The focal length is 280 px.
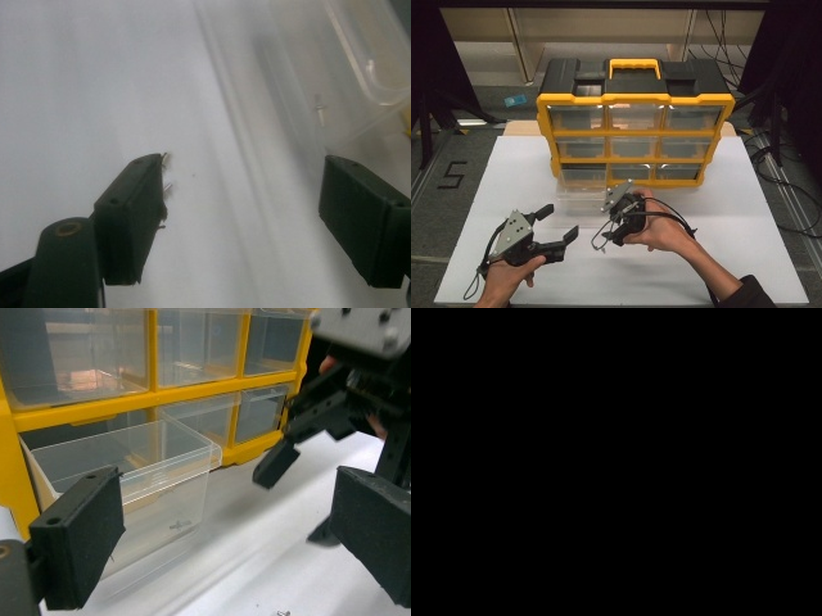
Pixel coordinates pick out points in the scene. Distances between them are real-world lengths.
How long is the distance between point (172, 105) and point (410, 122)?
151 mm

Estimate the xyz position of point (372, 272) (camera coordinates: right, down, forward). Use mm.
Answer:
(44, 31, 72)

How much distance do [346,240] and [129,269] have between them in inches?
2.50

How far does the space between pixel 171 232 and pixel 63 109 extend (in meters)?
0.109

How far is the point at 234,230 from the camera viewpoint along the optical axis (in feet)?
0.563

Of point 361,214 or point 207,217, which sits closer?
point 361,214

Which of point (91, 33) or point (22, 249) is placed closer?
point (22, 249)

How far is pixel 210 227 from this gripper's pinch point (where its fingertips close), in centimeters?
7.2

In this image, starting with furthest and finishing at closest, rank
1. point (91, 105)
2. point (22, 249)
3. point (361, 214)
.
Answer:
point (91, 105) → point (22, 249) → point (361, 214)

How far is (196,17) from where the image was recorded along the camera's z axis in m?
0.216

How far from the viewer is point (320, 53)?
8.31 inches

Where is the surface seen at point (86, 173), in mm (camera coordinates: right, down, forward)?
(-74, 13, 178)

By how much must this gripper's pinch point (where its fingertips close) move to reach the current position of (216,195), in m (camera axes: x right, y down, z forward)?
(-0.006, 0.020, 0.065)

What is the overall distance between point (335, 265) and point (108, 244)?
152 mm

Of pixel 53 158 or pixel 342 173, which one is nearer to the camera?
pixel 342 173

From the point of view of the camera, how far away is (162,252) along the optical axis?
166mm

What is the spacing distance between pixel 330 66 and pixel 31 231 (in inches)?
9.10

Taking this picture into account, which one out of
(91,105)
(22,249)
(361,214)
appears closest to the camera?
(361,214)

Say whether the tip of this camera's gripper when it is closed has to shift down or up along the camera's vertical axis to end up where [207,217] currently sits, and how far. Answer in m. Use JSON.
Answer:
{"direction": "down", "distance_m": 0.033}

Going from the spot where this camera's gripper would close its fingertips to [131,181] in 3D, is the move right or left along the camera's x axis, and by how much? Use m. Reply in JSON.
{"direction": "left", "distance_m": 0.034}

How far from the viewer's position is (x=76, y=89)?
194mm

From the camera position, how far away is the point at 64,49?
202 millimetres

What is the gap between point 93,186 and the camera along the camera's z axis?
0.176 metres

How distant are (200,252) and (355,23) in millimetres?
140

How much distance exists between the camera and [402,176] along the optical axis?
7.38 inches

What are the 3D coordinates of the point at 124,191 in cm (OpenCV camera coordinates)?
(-2.1, 1.0, 7.3)

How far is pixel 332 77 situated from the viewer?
20.6 centimetres
